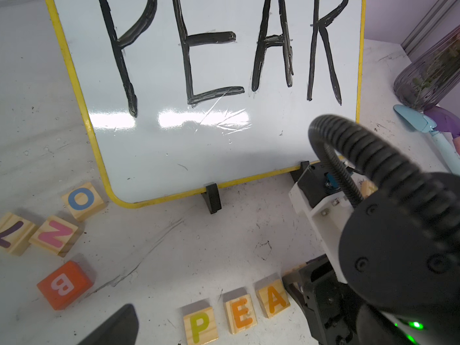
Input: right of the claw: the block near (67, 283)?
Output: no
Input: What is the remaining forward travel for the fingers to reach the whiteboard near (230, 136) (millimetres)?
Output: 204
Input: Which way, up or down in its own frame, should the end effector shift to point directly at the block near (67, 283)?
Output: down
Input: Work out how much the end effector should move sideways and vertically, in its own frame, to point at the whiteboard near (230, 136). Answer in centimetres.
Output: left by 2.4 / up by 2.5
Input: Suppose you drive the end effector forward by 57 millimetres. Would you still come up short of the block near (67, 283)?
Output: yes
